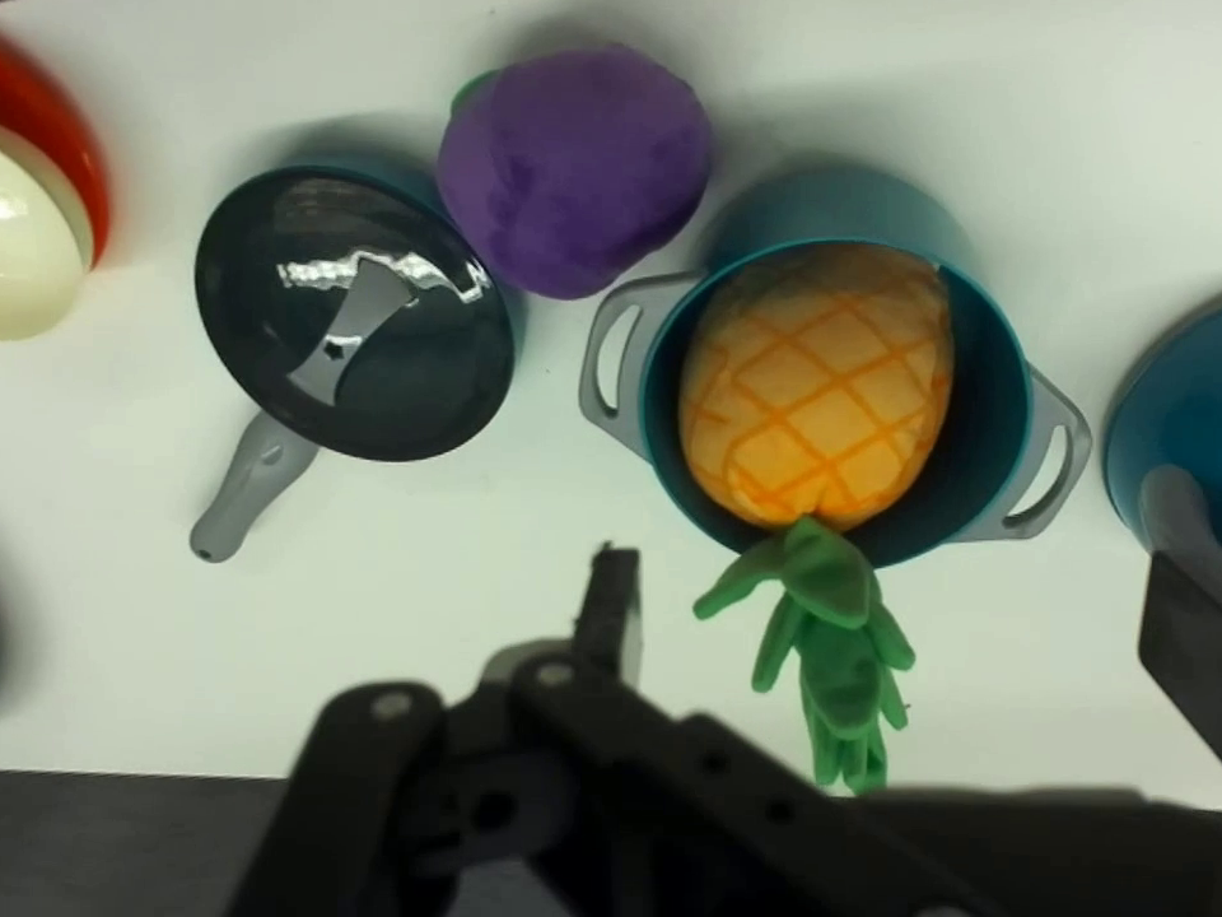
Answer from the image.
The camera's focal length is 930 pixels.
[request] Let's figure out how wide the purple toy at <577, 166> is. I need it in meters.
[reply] 0.079 meters
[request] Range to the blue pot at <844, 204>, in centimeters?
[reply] 27.0 centimeters
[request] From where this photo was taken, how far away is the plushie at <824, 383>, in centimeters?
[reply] 24.7 centimeters
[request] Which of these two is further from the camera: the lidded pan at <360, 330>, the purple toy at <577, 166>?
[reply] the lidded pan
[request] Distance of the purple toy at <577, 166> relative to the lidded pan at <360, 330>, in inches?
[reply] 4.1 inches
